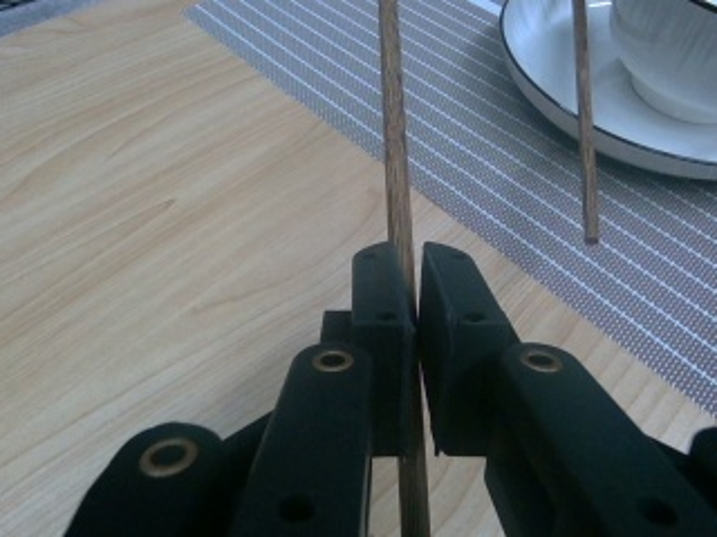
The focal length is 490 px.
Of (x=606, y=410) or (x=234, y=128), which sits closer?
(x=606, y=410)

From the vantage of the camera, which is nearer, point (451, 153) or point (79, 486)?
point (79, 486)

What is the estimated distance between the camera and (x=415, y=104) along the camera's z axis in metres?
0.264

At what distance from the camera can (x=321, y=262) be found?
0.675 ft

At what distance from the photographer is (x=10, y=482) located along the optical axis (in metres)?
0.157

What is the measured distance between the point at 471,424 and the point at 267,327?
0.121m

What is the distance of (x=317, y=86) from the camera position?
27.3 centimetres

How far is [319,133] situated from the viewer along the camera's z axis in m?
0.251

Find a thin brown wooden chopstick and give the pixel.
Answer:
(395,144)

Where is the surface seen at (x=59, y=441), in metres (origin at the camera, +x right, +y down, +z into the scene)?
(-0.101, 0.059, 0.164)

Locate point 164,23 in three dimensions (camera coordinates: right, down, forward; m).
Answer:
(-0.124, -0.157, 0.310)

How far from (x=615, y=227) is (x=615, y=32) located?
0.321ft

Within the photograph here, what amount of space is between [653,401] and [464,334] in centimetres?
13.5

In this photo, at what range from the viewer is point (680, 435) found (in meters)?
0.166

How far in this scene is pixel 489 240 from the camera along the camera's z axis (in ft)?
0.696

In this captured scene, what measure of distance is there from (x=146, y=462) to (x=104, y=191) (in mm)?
204

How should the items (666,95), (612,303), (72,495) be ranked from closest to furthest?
(72,495)
(612,303)
(666,95)

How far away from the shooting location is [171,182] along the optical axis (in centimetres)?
23.2
